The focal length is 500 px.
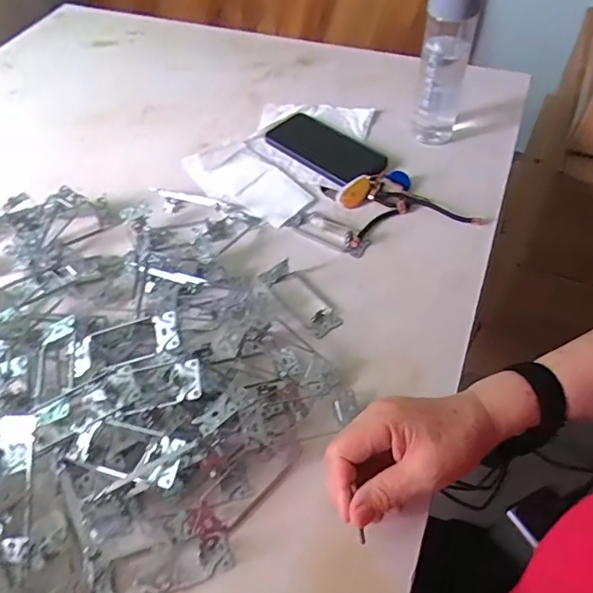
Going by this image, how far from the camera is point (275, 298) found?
0.523m

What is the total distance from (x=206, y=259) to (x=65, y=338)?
0.520 feet

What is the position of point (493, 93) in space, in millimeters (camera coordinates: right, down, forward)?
(307, -317, 778)

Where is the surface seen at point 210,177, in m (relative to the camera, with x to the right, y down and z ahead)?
(-0.109, -0.151, 0.634)

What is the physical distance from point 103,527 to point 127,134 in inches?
20.36

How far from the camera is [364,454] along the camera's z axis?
36.0 cm

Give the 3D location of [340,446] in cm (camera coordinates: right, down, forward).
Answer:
(3.2, 11.0, 36.3)

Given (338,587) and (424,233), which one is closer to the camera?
(338,587)

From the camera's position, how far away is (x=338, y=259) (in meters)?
0.553

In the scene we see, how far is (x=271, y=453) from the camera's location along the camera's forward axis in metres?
0.422

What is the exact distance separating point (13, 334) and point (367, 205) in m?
0.400

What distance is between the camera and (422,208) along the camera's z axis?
586mm

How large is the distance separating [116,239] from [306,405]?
11.81 inches

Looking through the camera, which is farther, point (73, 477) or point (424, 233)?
point (424, 233)

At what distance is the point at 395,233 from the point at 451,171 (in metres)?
0.168

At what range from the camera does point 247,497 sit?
15.96 inches

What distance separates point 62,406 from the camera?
16.25 inches

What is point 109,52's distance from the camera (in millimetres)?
818

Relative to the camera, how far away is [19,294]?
545mm

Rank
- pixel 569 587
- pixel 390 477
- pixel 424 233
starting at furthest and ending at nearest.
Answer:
pixel 424 233, pixel 390 477, pixel 569 587

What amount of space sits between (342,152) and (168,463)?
1.517ft

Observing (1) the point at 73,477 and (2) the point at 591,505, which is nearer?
(2) the point at 591,505

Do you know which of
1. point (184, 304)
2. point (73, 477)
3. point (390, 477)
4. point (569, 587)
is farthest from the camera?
point (184, 304)
